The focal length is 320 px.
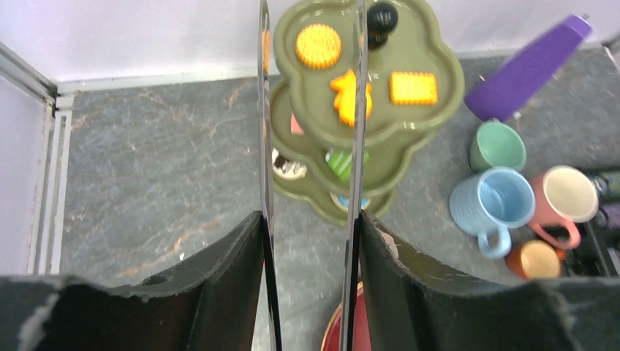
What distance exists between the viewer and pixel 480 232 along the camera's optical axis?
513 millimetres

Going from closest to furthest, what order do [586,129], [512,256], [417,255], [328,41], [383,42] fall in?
[417,255] < [383,42] < [328,41] < [512,256] < [586,129]

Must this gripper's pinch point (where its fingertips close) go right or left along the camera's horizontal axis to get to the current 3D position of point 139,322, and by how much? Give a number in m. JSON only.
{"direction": "left", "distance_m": 0.025}

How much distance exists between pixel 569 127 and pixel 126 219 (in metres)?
0.833

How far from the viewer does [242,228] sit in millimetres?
117

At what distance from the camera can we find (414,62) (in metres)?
0.333

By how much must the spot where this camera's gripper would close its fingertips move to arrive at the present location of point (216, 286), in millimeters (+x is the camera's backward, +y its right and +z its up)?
(76, -21, -7)

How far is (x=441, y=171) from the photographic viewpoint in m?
0.572

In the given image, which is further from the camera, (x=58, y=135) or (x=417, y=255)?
(x=58, y=135)

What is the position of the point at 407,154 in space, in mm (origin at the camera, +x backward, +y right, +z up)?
(-416, 122, 29)

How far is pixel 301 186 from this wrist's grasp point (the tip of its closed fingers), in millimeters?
389

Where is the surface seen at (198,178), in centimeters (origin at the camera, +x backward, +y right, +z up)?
(-53.8, -19.9, -0.2)

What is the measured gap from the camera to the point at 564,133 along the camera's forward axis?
2.013 ft

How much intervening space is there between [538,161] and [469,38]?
27.8 cm

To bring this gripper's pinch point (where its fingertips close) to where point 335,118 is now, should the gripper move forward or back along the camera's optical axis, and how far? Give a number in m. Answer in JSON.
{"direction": "forward", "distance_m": 0.163}

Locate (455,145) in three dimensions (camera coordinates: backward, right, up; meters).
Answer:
(-0.589, 0.262, 0.059)

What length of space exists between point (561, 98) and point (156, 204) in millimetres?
801

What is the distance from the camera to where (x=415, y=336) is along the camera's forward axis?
64 millimetres

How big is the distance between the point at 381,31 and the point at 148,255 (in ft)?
1.523

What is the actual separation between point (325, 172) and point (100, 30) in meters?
0.426

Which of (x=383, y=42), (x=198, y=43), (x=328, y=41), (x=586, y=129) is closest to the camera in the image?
(x=383, y=42)

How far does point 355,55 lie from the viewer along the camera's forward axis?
0.332 m

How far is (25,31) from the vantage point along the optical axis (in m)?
0.478

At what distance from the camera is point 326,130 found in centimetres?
30.9

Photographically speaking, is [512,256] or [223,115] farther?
[223,115]

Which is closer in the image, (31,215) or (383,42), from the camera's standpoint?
(383,42)

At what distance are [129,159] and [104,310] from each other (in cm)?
58.1
